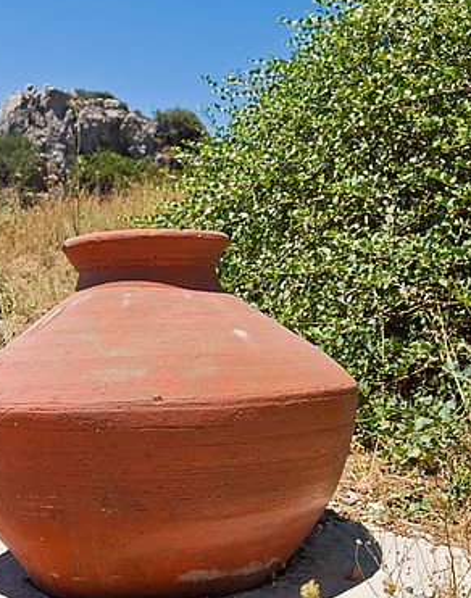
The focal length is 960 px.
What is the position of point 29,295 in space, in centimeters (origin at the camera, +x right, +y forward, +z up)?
(-146, 681, 2)

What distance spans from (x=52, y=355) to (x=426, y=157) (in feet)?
9.53

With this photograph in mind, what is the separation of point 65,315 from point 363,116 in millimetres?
2747

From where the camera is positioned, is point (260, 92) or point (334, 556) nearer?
point (334, 556)

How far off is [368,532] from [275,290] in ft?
5.95

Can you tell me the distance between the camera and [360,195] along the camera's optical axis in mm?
4772

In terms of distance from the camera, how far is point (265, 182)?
5211 millimetres

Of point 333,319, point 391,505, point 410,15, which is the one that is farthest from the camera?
point 410,15

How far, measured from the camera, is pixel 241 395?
7.67ft

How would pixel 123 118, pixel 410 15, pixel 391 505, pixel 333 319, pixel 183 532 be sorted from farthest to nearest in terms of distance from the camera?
pixel 123 118 > pixel 410 15 > pixel 333 319 > pixel 391 505 > pixel 183 532

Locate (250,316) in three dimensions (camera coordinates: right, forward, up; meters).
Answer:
(0.04, 2.75, -0.05)

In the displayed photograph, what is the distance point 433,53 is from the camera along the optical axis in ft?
16.3

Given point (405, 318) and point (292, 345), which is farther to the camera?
point (405, 318)

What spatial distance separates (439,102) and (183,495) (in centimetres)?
324

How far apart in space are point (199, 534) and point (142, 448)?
0.91ft

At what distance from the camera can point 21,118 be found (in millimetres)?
22411

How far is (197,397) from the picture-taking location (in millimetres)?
2305

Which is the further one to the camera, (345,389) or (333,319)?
(333,319)

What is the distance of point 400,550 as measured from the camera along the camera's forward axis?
3.10m

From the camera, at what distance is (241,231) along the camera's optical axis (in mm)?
5204

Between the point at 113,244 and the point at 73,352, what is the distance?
401 millimetres

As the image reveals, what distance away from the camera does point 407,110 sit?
193 inches

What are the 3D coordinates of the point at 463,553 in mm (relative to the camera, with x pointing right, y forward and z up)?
(727, 3006, -810)
